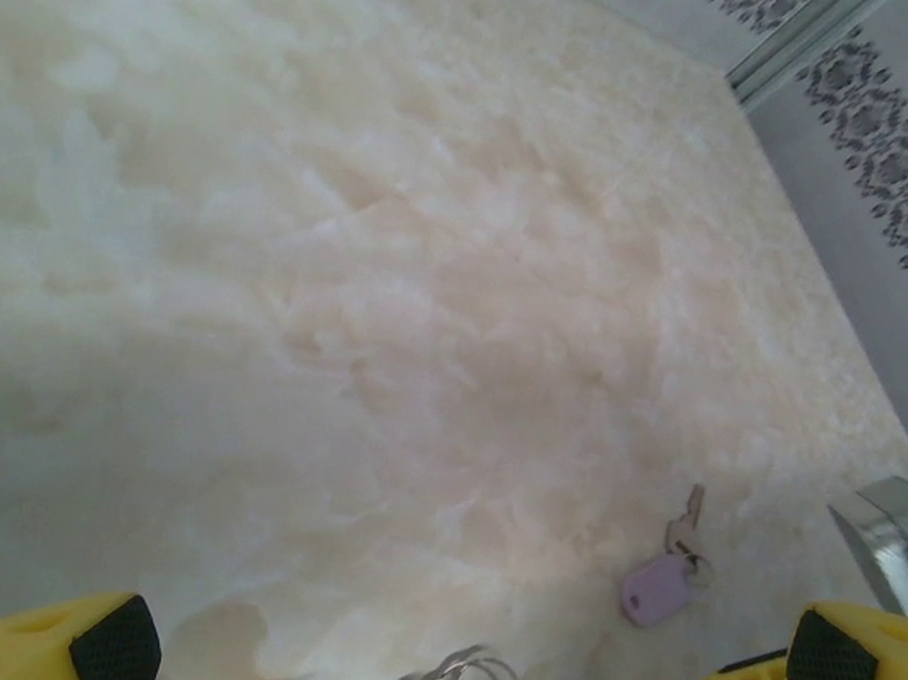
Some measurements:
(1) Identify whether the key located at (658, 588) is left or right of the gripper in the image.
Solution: right
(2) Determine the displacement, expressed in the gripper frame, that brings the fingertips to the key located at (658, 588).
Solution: 8.3 centimetres right / 12.9 centimetres down / 14.9 centimetres forward
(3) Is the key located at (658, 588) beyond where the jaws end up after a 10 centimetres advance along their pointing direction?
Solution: yes
